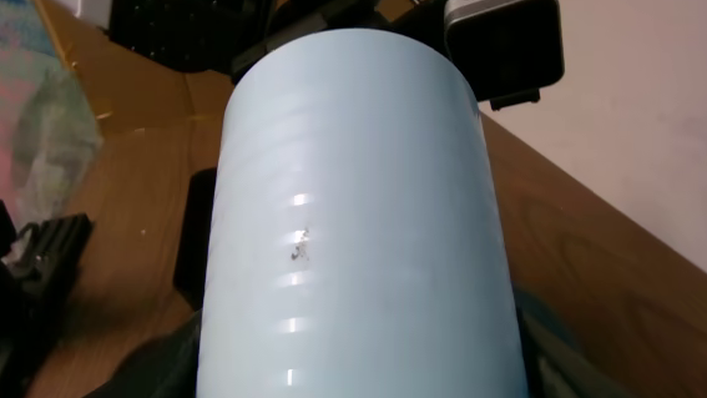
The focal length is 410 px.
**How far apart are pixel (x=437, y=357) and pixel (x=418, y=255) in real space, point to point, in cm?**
1.8 cm

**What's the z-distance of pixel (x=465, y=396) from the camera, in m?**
0.066 m

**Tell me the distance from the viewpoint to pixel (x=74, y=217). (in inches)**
23.4 in

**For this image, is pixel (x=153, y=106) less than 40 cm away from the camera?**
Nope

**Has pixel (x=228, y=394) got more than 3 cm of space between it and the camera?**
Yep

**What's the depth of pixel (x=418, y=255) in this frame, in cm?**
7.5 cm

